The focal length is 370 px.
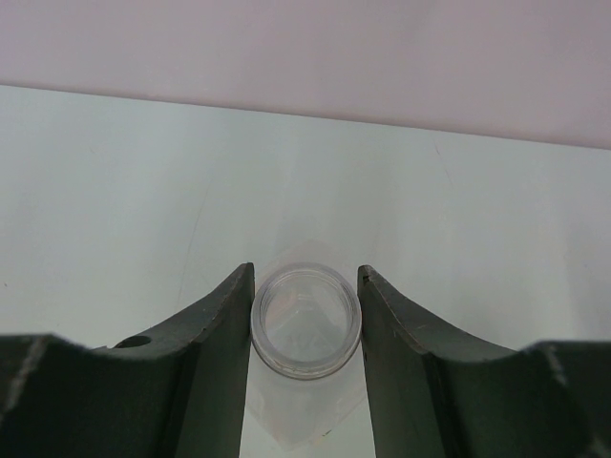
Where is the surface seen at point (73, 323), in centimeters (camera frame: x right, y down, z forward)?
(-21.8, 8.5, 34.1)

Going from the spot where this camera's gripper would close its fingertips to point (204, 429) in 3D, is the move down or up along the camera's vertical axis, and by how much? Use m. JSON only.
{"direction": "down", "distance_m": 0.021}

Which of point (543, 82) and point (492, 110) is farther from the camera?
point (492, 110)

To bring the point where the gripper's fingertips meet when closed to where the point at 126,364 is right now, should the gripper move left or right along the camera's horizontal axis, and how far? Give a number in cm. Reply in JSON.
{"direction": "left", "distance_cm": 2.0}

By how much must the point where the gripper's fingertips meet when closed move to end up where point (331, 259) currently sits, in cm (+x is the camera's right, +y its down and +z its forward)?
(2.2, 1.0, 21.2)

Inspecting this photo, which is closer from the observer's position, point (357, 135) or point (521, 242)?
point (521, 242)

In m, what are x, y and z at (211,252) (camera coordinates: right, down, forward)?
(-0.096, 0.021, 0.367)

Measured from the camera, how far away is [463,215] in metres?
0.377

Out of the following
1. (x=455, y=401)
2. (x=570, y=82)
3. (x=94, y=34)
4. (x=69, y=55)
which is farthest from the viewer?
(x=69, y=55)

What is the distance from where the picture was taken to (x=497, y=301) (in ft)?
1.123

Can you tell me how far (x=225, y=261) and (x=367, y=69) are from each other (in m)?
0.234

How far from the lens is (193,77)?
407 mm

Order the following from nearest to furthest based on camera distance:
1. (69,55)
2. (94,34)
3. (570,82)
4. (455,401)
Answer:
(455,401) → (570,82) → (94,34) → (69,55)

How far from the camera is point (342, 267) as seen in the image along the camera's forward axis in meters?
0.358

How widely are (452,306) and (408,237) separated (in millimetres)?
77

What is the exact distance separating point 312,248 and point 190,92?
23.5 centimetres

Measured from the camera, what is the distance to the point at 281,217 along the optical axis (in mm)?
380

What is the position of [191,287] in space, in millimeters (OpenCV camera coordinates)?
(-112, 53, 353)

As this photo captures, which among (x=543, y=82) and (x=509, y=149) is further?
(x=509, y=149)

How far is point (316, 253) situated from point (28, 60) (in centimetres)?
39.5

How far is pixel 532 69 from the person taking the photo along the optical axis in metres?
0.339

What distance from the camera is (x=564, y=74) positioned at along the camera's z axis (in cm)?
33.9

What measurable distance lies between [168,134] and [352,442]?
364mm

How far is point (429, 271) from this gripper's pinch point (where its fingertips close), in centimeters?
23.6

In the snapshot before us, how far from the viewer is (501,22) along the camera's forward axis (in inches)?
11.92

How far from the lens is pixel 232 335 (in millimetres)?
81

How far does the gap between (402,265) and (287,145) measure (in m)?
0.180
